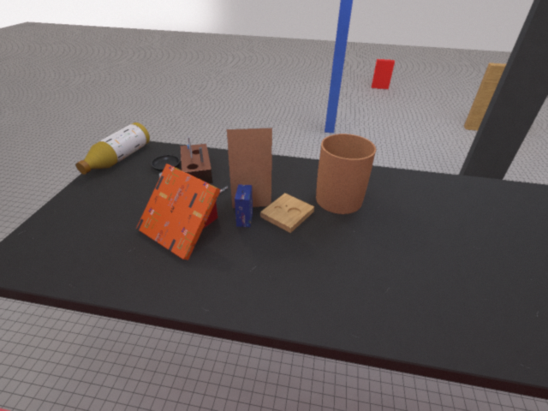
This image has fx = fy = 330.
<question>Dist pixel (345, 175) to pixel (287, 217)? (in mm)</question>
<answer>roughly 139 millimetres</answer>
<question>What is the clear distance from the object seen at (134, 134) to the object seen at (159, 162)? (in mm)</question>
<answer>roughly 66 millimetres</answer>
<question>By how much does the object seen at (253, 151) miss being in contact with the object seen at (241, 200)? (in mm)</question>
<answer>roughly 13 millimetres</answer>
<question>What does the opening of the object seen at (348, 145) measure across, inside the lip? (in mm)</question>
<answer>roughly 100 millimetres</answer>
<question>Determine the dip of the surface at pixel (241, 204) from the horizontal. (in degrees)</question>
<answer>roughly 89 degrees</answer>
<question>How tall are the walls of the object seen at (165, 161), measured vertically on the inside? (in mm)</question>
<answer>roughly 10 millimetres</answer>
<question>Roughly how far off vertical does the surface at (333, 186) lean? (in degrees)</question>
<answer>roughly 1 degree</answer>
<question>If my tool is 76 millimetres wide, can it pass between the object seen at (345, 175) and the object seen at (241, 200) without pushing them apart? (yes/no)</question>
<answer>yes</answer>
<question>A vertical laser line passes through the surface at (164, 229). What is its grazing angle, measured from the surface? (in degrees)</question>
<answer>roughly 44 degrees</answer>
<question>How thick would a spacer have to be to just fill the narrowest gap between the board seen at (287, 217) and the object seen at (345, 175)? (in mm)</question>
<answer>roughly 23 millimetres</answer>
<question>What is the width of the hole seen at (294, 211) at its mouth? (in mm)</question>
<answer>roughly 27 millimetres</answer>
